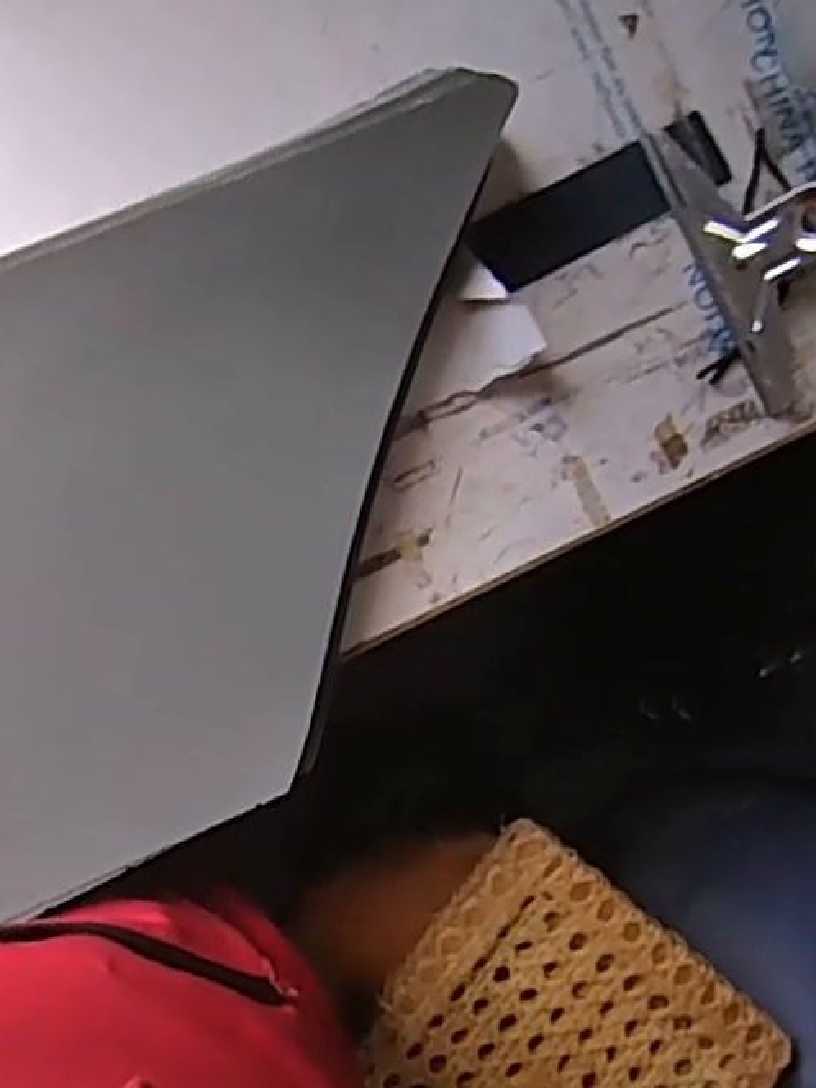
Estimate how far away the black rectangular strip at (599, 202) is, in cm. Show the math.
Opposite edges: (480, 261), (716, 142)
Actual size ≈ 13.1 cm
Size in pixels = √((716 − 480)² + (261 − 142)²) = 264 px
Focal length ≈ 1080 px
Depth = focal length × actual size / size in pixels = 1080 × 13.1 / 264 = 53.6 cm
